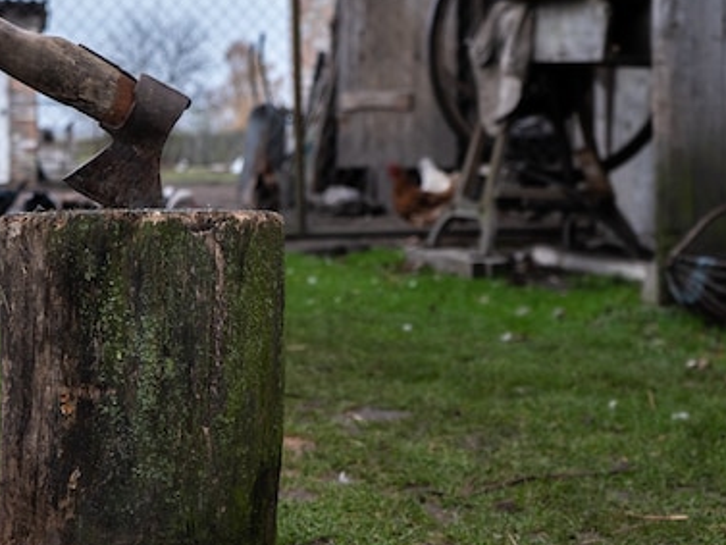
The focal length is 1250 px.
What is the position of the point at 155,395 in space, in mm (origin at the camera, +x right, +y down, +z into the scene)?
(-344, 204, 2062)

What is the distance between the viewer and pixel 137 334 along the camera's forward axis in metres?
2.05

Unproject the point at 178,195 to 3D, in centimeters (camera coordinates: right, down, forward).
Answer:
(-111, -46, 744)

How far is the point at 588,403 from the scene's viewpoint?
4.07 meters

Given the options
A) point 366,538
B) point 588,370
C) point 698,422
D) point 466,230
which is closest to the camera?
point 366,538

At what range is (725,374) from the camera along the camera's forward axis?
15.1 feet

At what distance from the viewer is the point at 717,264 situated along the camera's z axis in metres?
5.27

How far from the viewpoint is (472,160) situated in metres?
7.14

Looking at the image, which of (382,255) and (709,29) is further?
(382,255)

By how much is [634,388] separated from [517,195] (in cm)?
276

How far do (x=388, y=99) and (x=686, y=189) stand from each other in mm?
4109

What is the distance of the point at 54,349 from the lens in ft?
6.82

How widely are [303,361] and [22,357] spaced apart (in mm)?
2681

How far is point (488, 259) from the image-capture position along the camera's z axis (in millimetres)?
6985

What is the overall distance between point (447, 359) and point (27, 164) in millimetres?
14352

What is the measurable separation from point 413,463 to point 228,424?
128 cm

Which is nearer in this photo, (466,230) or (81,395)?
(81,395)

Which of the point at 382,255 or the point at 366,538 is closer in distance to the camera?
the point at 366,538

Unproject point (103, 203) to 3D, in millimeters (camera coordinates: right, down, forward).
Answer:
(-500, -133, 2385)

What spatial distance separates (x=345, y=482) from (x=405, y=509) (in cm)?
26

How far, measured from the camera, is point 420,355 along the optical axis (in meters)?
4.93

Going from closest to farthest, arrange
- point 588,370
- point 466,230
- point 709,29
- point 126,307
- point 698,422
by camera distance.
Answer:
1. point 126,307
2. point 698,422
3. point 588,370
4. point 709,29
5. point 466,230

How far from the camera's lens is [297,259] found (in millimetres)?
8060
